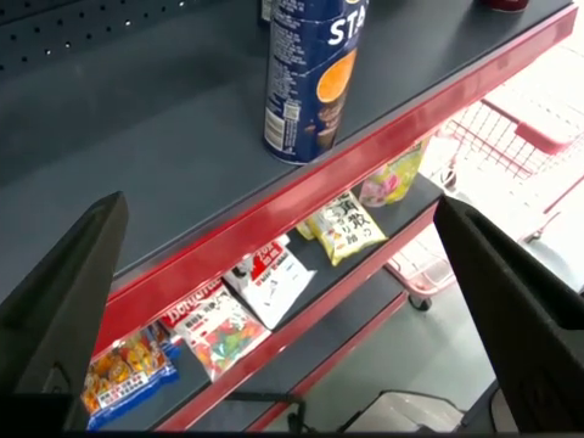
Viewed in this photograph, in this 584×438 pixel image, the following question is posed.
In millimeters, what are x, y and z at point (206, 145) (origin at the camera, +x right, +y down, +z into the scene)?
(-79, -67, 360)

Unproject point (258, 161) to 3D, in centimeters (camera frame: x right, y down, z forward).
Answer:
(-3.0, -5.0, 35.1)

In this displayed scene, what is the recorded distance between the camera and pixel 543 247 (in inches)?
61.29

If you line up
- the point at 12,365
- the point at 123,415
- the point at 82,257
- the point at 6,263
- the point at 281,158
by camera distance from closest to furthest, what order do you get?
the point at 12,365 < the point at 82,257 < the point at 6,263 < the point at 281,158 < the point at 123,415

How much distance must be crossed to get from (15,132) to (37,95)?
0.181 ft

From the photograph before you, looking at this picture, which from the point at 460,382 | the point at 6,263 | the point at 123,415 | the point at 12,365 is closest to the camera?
the point at 12,365

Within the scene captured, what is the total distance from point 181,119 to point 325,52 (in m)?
0.159

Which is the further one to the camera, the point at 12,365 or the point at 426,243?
the point at 426,243

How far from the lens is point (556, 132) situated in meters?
0.745

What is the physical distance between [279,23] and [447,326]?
122.3cm

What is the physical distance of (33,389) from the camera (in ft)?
0.217

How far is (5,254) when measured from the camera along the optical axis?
27.6cm

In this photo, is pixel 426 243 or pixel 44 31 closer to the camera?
pixel 44 31

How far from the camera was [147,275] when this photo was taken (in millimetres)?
279

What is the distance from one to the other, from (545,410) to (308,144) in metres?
0.281

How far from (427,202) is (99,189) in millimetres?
738

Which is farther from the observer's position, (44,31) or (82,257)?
(44,31)

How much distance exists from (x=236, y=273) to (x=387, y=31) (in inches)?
17.05

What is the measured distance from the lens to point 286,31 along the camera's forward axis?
0.282m

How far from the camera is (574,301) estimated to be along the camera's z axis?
9.0 cm

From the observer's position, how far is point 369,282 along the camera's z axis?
1.218m

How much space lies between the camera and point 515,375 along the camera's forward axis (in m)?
0.094

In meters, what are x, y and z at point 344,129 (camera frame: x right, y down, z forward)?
(0.049, -0.083, 0.381)
